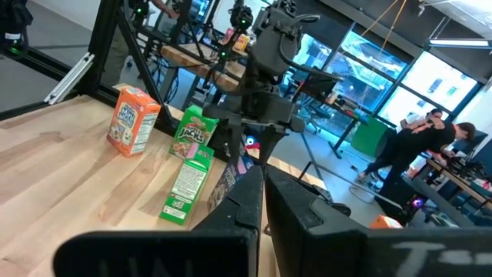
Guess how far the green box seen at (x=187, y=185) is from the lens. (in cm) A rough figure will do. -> ~39 centimeters
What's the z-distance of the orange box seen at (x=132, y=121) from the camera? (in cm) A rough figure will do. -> ~49 centimeters
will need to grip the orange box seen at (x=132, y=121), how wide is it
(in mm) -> ~84 millimeters
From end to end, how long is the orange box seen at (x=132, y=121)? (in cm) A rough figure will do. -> ~13 centimeters
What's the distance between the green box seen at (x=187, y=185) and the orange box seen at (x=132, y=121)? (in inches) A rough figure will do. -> ~8 inches
